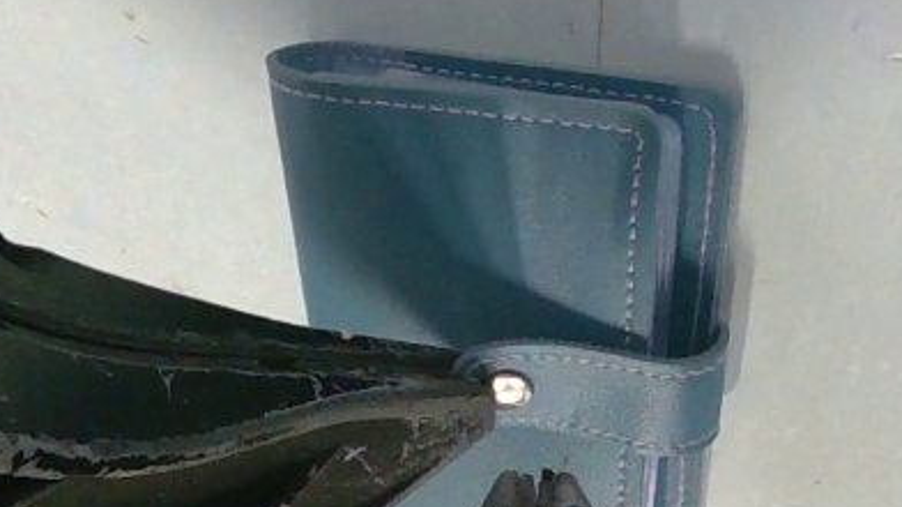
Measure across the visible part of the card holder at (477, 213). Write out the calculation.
Physical size ~ 7.9 cm
Opposite edges: (301, 289), (732, 325)
Apparent size = sqrt((732 - 301)**2 + (325 - 289)**2) = 433 px
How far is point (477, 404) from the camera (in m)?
0.166
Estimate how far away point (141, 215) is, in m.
0.219
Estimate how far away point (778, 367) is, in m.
0.177
